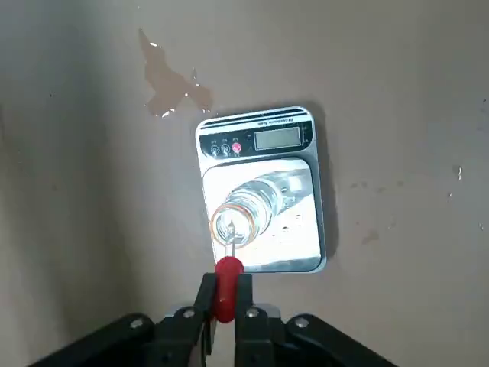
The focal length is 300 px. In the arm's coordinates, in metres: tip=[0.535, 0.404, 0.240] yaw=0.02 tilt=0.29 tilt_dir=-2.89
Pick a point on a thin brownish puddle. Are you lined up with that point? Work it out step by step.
Thin brownish puddle: at (170, 86)
Where the gripper would land: (286, 200)
Error right in the picture ≈ -0.160 m
Error up in the picture ≈ 0.141 m
Picture right, in the arm's axes = (cos(yaw), sin(yaw)) = (cos(0.02), sin(0.02)) = (1.000, 0.020)
Picture up, in the arm's axes = (-sin(yaw), cos(yaw)) = (-0.020, 1.000)
Move = error right * picture right + error up * picture up = -0.160 * (1.000, 0.020) + 0.141 * (-0.020, 1.000) = (-0.163, 0.138) m
Goal = tip + move = (0.535, 0.404) + (-0.163, 0.138) = (0.372, 0.542) m
Distance to move = sqrt((-0.163)^2 + 0.138^2) = 0.214 m
Lined up (within 0.02 m)? 0.214 >= 0.02, so no
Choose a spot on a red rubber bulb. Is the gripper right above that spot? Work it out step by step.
Red rubber bulb: at (230, 267)
Where the gripper would land: (286, 200)
Error right in the picture ≈ 0.001 m
Error up in the picture ≈ 0.011 m (measured parallel to the ground, though from here the point appears below the landing spot)
Picture right, in the arm's axes = (cos(yaw), sin(yaw)) = (cos(0.02), sin(0.02)) = (1.000, 0.020)
Picture up, in the arm's axes = (-sin(yaw), cos(yaw)) = (-0.020, 1.000)
Move = error right * picture right + error up * picture up = 0.001 * (1.000, 0.020) + 0.011 * (-0.020, 1.000) = (0.001, 0.011) m
Goal = tip + move = (0.535, 0.404) + (0.001, 0.011) = (0.536, 0.415) m
Distance to move = sqrt(0.001^2 + 0.011^2) = 0.011 m
Lined up (within 0.02 m)? 0.011 < 0.02, so yes
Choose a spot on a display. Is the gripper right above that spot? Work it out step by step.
Display: at (283, 138)
Where the gripper would land: (286, 200)
Error right in the picture ≈ -0.006 m
Error up in the picture ≈ 0.072 m
Picture right, in the arm's axes = (cos(yaw), sin(yaw)) = (cos(0.02), sin(0.02)) = (1.000, 0.020)
Picture up, in the arm's axes = (-sin(yaw), cos(yaw)) = (-0.020, 1.000)
Move = error right * picture right + error up * picture up = -0.006 * (1.000, 0.020) + 0.072 * (-0.020, 1.000) = (-0.007, 0.072) m
Goal = tip + move = (0.535, 0.404) + (-0.007, 0.072) = (0.528, 0.476) m
Distance to move = sqrt((-0.007)^2 + 0.072^2) = 0.072 m
Lined up (within 0.02 m)? 0.072 >= 0.02, so no
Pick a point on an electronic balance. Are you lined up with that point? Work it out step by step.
Electronic balance: at (258, 164)
Where the gripper would land: (286, 200)
Error right in the picture ≈ -0.033 m
Error up in the picture ≈ 0.041 m
Picture right, in the arm's axes = (cos(yaw), sin(yaw)) = (cos(0.02), sin(0.02)) = (1.000, 0.020)
Picture up, in the arm's axes = (-sin(yaw), cos(yaw)) = (-0.020, 1.000)
Move = error right * picture right + error up * picture up = -0.033 * (1.000, 0.020) + 0.041 * (-0.020, 1.000) = (-0.034, 0.040) m
Goal = tip + move = (0.535, 0.404) + (-0.034, 0.040) = (0.501, 0.444) m
Distance to move = sqrt((-0.034)^2 + 0.040^2) = 0.052 m
Lined up (within 0.02 m)? 0.052 >= 0.02, so no
